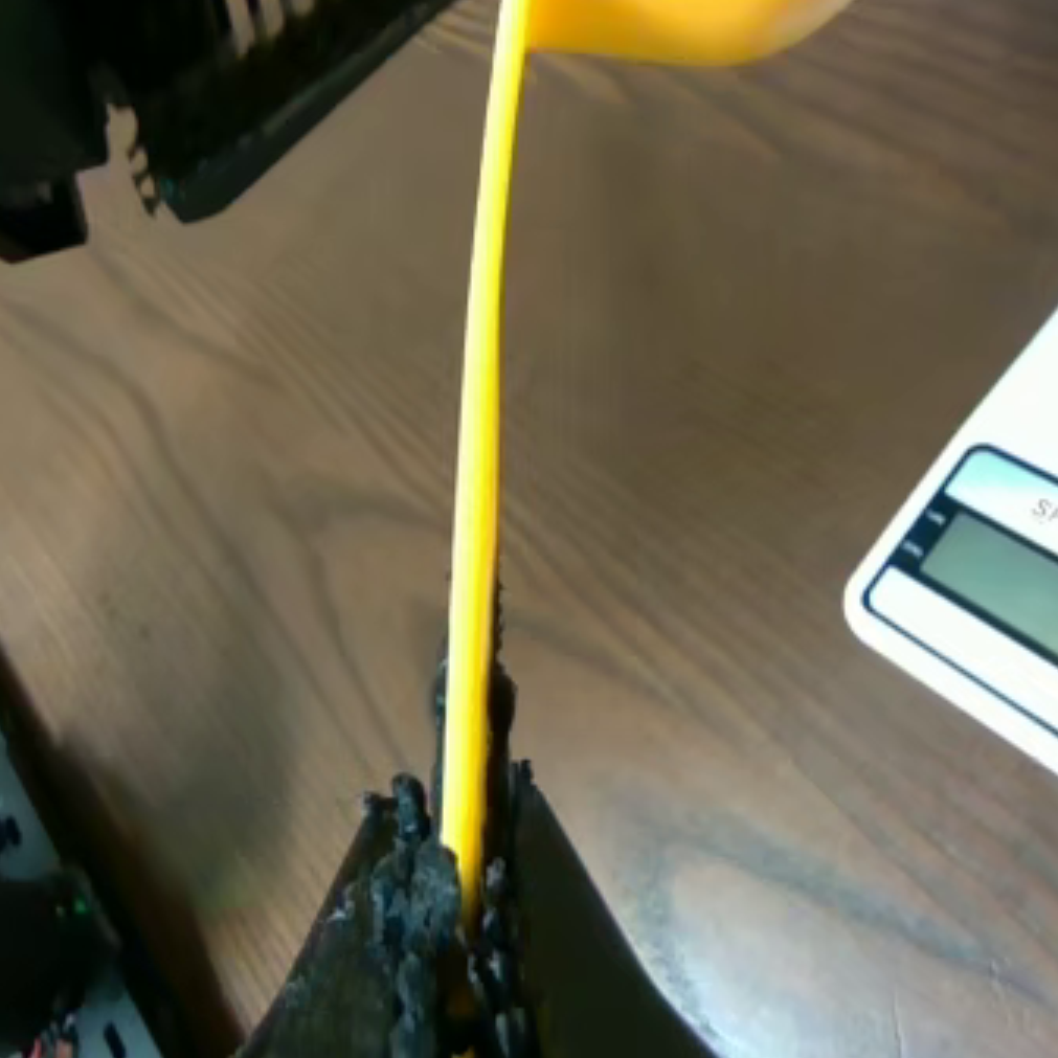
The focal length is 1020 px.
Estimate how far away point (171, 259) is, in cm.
57.7
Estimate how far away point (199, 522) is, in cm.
47.9
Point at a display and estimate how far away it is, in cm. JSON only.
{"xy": [1053, 607], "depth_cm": 25.4}
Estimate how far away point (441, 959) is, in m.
0.070
